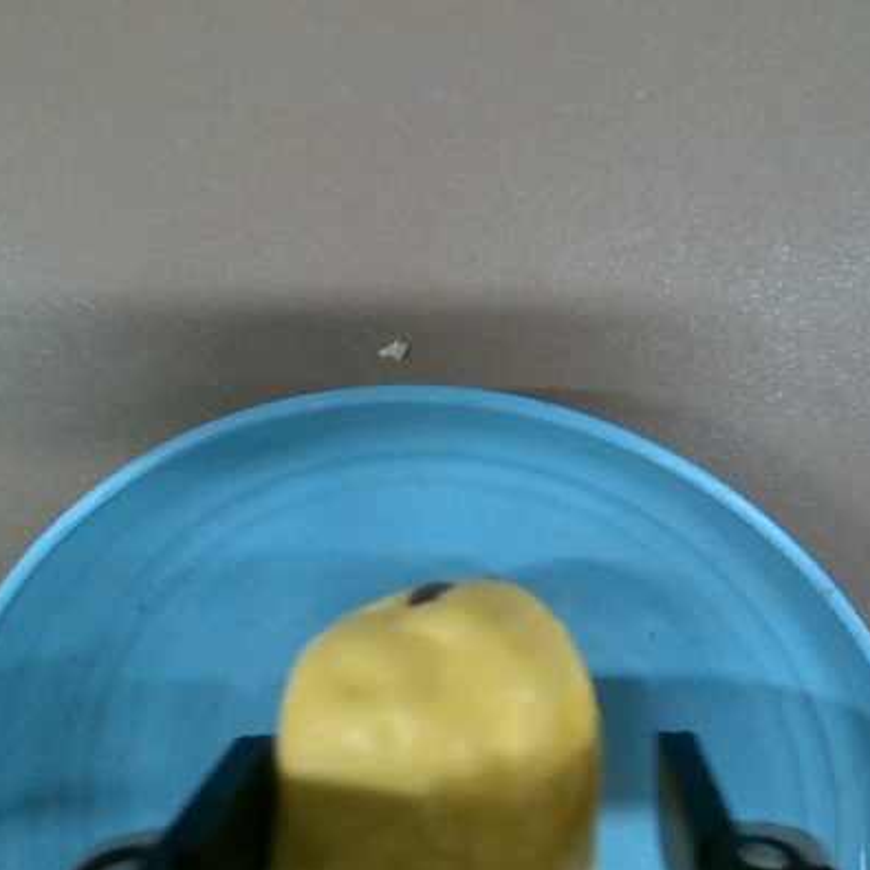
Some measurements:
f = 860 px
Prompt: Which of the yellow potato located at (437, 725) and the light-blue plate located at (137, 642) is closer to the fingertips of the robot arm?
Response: the yellow potato

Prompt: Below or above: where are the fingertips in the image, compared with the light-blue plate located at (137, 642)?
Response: below

